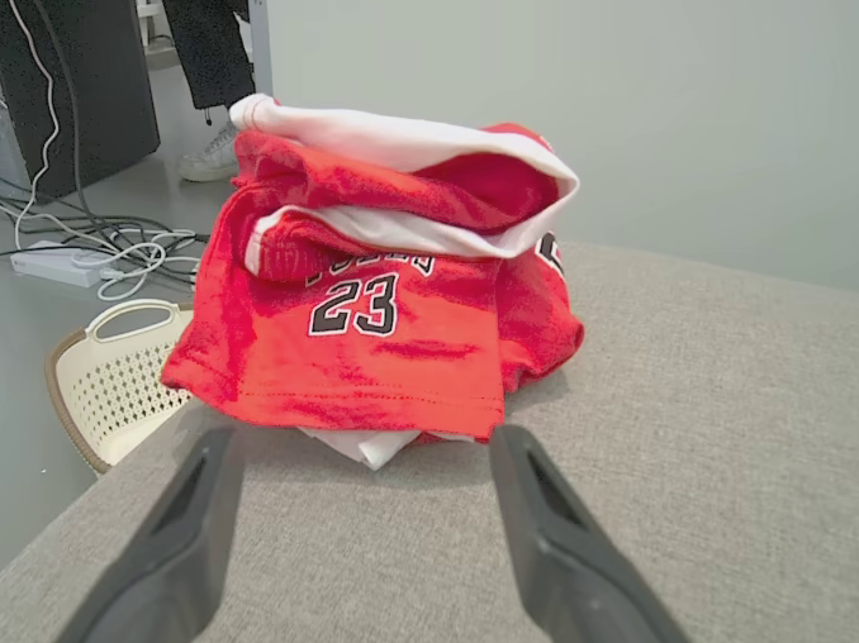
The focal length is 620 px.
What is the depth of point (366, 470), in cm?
24.9
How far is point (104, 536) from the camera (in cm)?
24.1
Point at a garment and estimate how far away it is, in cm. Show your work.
Location: (380, 310)
Opposite edges: (362, 429), (400, 120)
Span in the image = sqrt((400 - 362)^2 + (429 - 120)^2) = 311 px
Real span: about 11.5 cm
Distance = focal length * real span / span in the image = 620 * 11.5 / 311 = 22.9 cm
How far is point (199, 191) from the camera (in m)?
1.48
